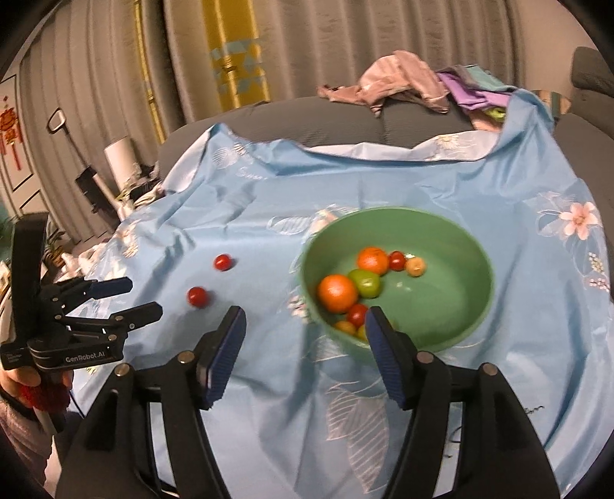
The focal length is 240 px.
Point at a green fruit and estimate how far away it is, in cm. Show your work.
Pixel: (365, 283)
Edges: (359, 268), (376, 297)
Apparent span = sqrt((376 - 359)^2 + (297 - 268)^2) = 34 px
Actual span: about 4.0 cm
Depth = focal length * actual span / apparent span = 240 * 4.0 / 34 = 28.2 cm
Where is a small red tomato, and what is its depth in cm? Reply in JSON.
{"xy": [397, 261], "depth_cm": 29.5}
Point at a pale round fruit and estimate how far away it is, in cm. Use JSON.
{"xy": [415, 266], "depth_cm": 28.2}
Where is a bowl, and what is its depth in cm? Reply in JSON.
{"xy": [453, 319], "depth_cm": 22.6}
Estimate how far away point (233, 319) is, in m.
0.094
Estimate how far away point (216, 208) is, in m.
0.465
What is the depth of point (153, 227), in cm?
49.0
